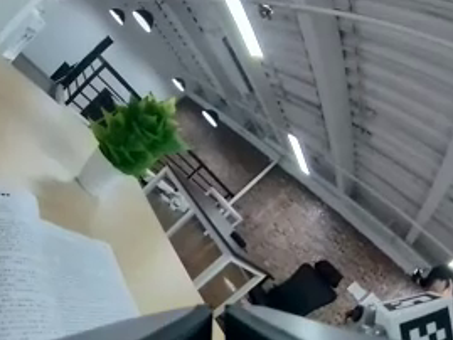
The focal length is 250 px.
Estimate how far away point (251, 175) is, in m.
4.509
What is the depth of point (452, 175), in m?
2.047
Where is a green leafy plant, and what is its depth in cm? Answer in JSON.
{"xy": [135, 135], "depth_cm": 54.4}
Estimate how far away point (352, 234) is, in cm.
423.8
